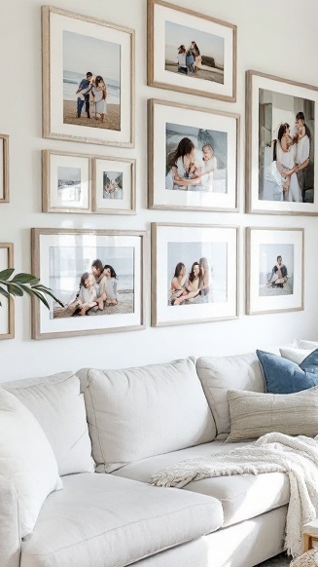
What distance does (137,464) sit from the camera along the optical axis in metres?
3.60

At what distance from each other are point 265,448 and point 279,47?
8.30 ft

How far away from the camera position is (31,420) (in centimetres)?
307

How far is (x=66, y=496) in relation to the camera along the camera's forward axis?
119 inches

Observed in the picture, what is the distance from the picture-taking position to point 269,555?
345 cm

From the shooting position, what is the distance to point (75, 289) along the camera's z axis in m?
3.87

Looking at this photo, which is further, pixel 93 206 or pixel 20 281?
pixel 93 206

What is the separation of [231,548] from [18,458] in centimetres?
96

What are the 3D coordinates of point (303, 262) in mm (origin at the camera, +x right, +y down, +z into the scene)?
(912, -131, 5258)

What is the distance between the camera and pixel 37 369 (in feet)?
12.3

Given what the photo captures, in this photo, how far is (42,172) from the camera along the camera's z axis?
3.74m

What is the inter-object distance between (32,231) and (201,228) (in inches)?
44.9

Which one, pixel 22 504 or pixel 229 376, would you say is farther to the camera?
pixel 229 376

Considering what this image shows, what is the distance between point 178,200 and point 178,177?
0.12 m

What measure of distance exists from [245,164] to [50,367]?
1756 millimetres

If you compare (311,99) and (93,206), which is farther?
(311,99)

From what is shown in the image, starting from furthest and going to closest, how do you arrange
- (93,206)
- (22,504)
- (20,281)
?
(93,206) > (20,281) > (22,504)

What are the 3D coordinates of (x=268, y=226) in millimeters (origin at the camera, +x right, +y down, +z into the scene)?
(651, -336, 4973)

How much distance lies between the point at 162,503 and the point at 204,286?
179cm

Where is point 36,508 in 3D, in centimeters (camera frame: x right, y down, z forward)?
(-39, 72, 269)

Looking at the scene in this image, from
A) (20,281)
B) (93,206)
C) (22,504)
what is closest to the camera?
(22,504)

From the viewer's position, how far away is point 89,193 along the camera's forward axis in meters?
3.93

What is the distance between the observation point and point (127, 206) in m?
4.11
